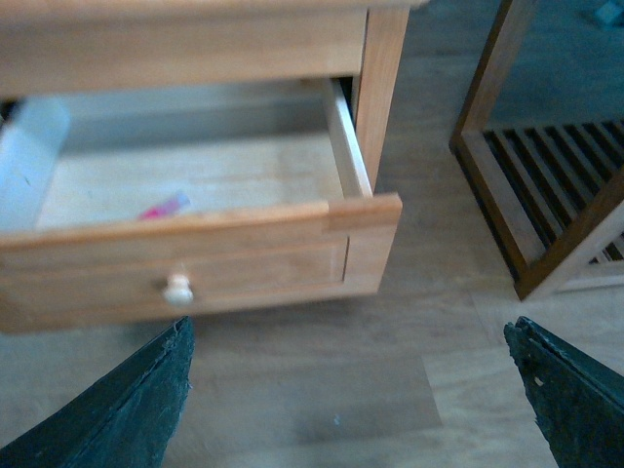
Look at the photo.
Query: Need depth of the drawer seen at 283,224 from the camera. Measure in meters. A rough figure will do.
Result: about 0.30 meters
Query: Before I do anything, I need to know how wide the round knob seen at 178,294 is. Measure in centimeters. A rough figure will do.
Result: about 2 centimeters
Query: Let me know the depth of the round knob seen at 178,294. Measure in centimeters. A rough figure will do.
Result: about 34 centimeters
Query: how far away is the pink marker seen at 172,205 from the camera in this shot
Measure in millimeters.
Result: about 391 millimeters
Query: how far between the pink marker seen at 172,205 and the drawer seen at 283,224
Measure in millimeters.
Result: about 151 millimeters
